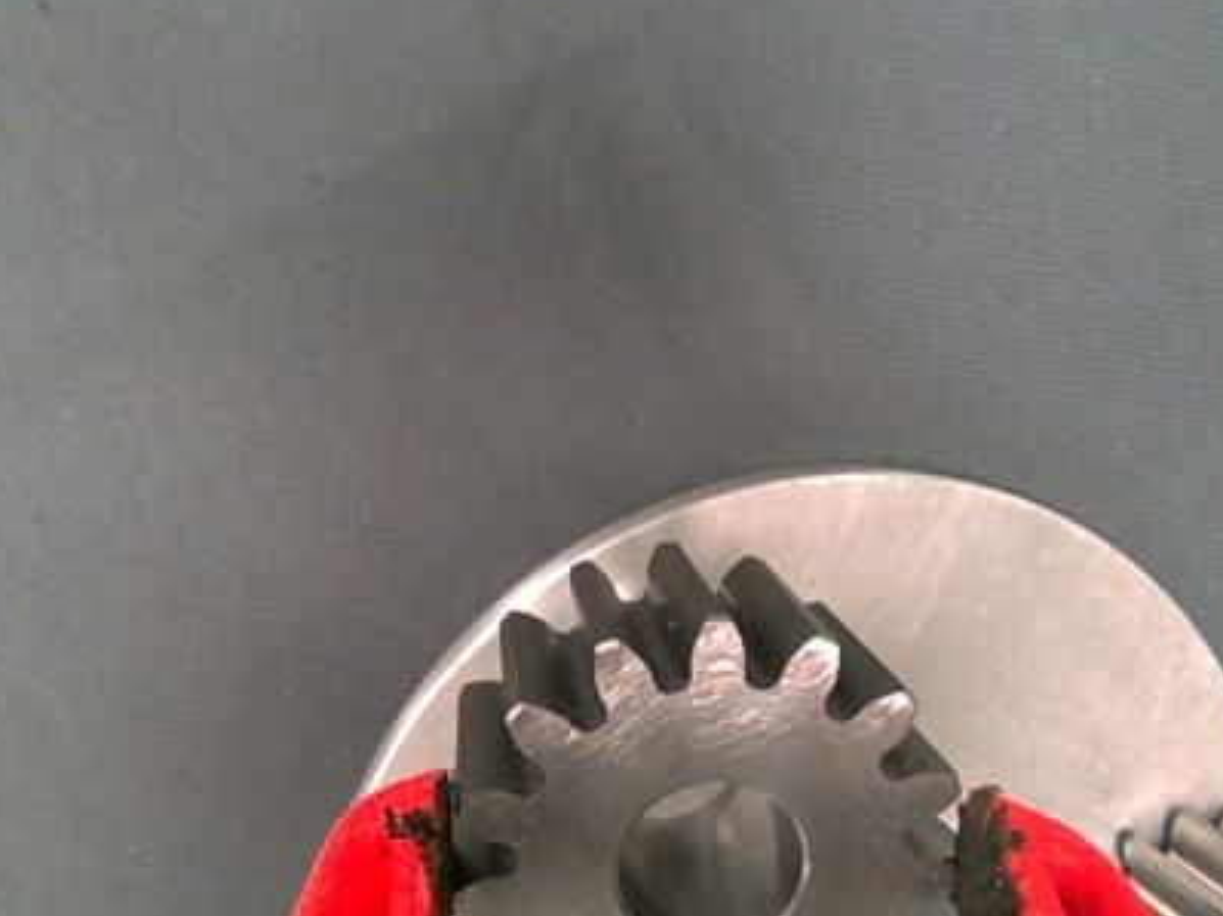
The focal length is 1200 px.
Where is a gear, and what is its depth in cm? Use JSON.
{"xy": [709, 859], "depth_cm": 10.2}
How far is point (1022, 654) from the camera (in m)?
0.162
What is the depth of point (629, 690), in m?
0.092
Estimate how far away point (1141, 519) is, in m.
0.170
